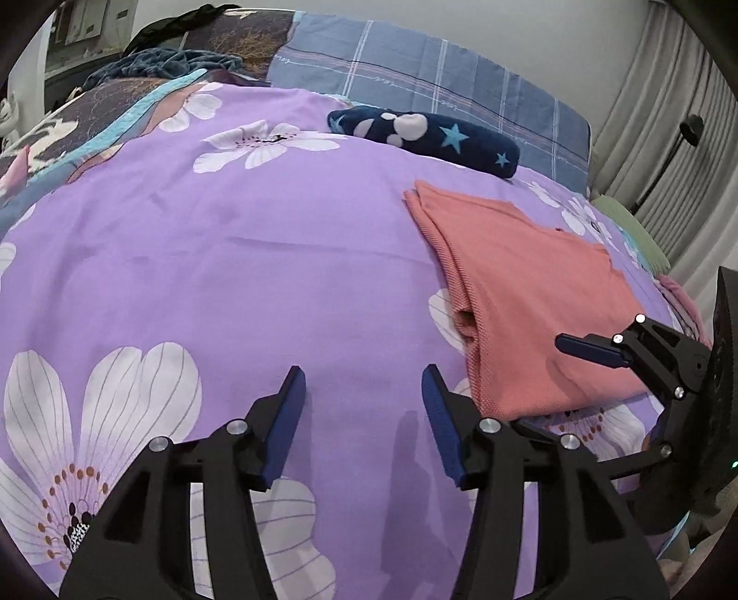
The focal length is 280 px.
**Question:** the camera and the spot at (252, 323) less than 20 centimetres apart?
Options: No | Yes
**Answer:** Yes

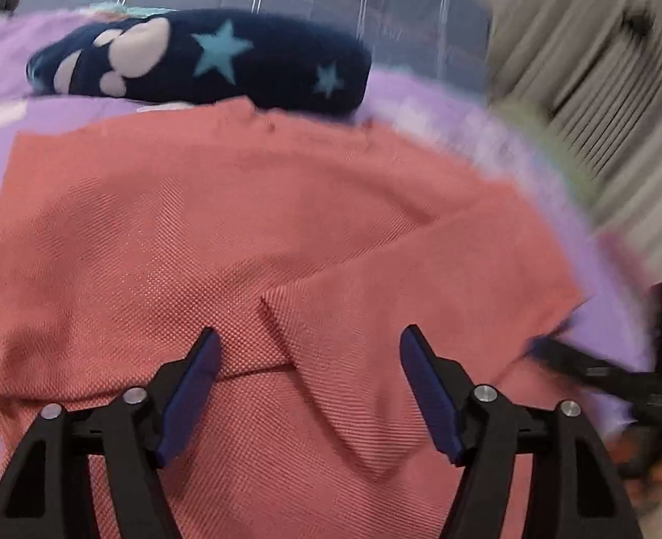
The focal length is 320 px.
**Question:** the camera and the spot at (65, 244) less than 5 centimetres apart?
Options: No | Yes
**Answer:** No

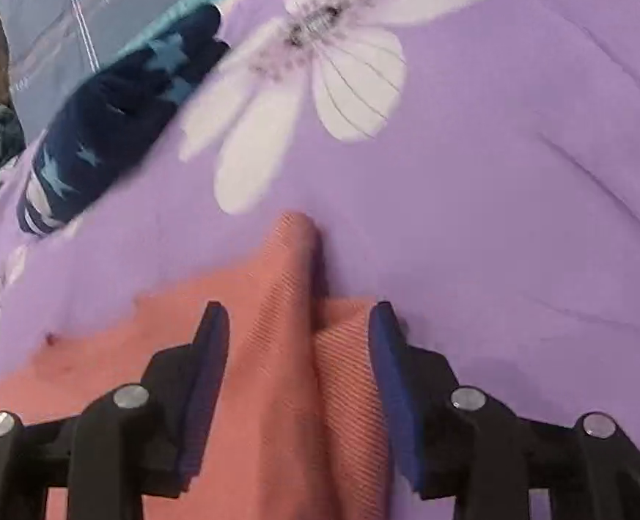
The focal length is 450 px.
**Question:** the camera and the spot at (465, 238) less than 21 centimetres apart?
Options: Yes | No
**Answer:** Yes

